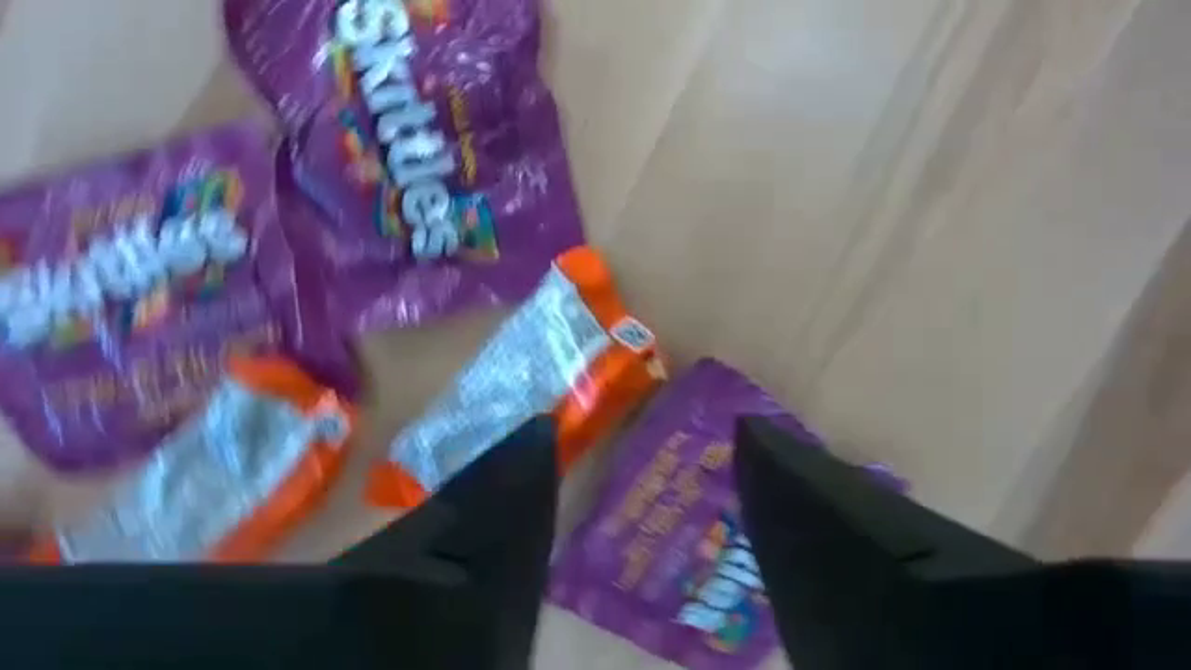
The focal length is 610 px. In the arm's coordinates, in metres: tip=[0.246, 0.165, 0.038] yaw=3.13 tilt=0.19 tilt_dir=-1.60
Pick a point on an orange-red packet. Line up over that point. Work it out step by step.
Orange-red packet: at (568, 361)
Where the gripper would land: (641, 395)
Gap right in the image ≈ -0.018 m
Gap up in the image ≈ 0.009 m
Image right, in the arm's axes = (cos(yaw), sin(yaw)) = (cos(3.13), sin(3.13)) = (-1.000, 0.012)
Image up, in the arm's axes = (-sin(yaw), cos(yaw)) = (-0.012, -1.000)
Move = gap right * image right + gap up * image up = -0.018 * (-1.000, 0.012) + 0.009 * (-0.012, -1.000) = (0.018, -0.009) m
New position = tip + move = (0.246, 0.165) + (0.018, -0.009) = (0.264, 0.156) m
Length of the move = sqrt(0.018^2 + (-0.009)^2) = 0.02012 m
Lined up to begin with (within 0.02 m)? 0.02012 >= 0.02, so no
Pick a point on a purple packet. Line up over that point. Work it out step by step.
Purple packet: at (402, 86)
Where the gripper would land: (641, 395)
Gap right in the image ≈ -0.054 m
Gap up in the image ≈ 0.071 m
Image right, in the arm's axes = (cos(yaw), sin(yaw)) = (cos(3.13), sin(3.13)) = (-1.000, 0.012)
Image up, in the arm's axes = (-sin(yaw), cos(yaw)) = (-0.012, -1.000)
Move = gap right * image right + gap up * image up = -0.054 * (-1.000, 0.012) + 0.071 * (-0.012, -1.000) = (0.053, -0.072) m
New position = tip + move = (0.246, 0.165) + (0.053, -0.072) = (0.299, 0.093) m
Length of the move = sqrt(0.053^2 + (-0.072)^2) = 0.089 m
Lined up to begin with (within 0.02 m)? 0.089 >= 0.02, so no
